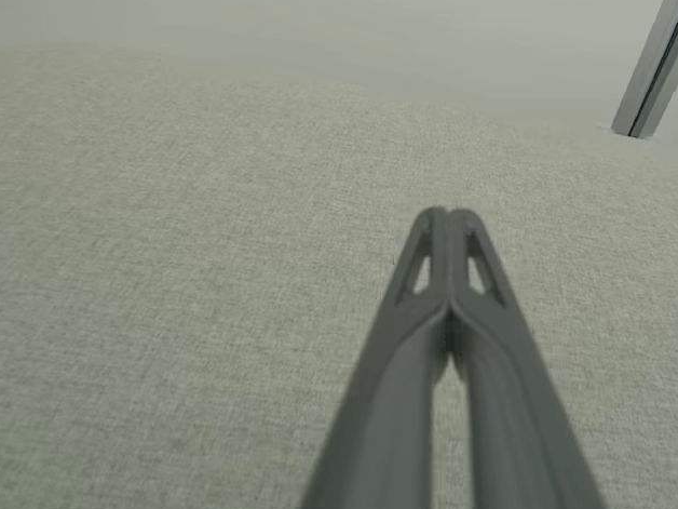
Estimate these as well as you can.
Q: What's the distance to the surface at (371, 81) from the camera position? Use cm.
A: 71.7 cm
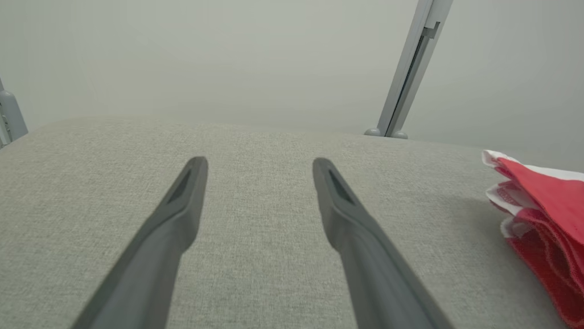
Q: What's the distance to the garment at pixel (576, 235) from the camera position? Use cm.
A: 19.3 cm
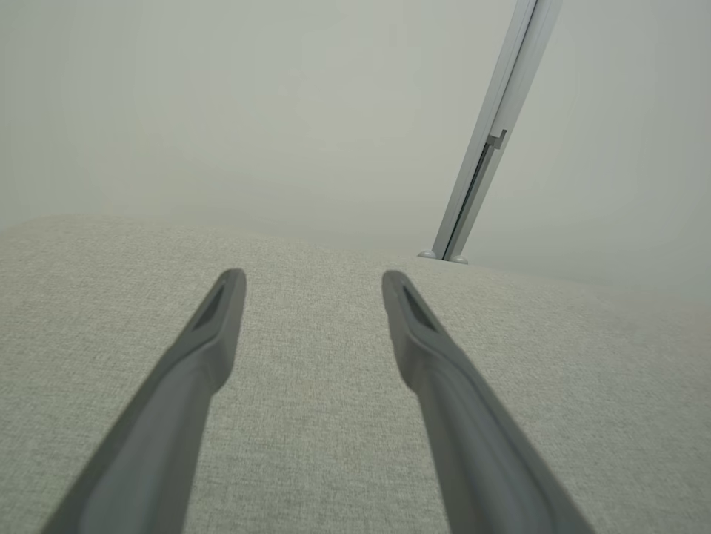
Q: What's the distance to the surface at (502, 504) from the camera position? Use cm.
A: 5.3 cm
